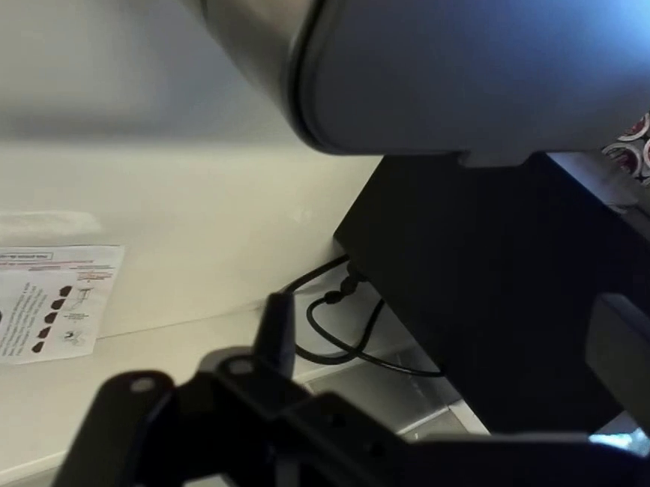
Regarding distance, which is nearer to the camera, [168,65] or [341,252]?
[168,65]

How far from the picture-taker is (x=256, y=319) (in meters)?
0.643

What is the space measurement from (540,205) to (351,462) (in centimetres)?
43.1

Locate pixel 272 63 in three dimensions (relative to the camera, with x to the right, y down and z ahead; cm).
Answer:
(-1.3, -4.6, 14.3)

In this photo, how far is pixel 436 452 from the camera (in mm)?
83

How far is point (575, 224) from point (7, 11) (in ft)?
1.356

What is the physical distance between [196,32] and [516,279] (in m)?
0.330

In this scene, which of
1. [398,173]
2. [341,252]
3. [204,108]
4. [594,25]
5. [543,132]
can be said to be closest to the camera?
[594,25]

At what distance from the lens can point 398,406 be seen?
66.9cm

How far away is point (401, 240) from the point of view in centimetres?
57.3

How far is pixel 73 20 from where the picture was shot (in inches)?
12.27

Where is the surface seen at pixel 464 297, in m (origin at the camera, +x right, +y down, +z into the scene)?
(0.134, 0.052, 0.526)

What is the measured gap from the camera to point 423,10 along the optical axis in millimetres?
141

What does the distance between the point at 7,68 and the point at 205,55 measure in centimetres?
11.8

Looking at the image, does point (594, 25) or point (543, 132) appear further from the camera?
point (543, 132)

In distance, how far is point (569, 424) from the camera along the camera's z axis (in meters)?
0.460

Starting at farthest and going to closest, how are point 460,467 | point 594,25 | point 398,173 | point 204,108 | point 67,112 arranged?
point 398,173, point 204,108, point 67,112, point 594,25, point 460,467

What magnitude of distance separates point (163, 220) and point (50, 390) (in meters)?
0.176

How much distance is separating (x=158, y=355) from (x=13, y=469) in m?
0.159

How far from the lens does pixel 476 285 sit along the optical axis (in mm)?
516

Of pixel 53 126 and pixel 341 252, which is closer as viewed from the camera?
pixel 53 126

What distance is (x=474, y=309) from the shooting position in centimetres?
51.9

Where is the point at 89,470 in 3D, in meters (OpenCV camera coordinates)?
(-0.037, 0.035, 0.086)
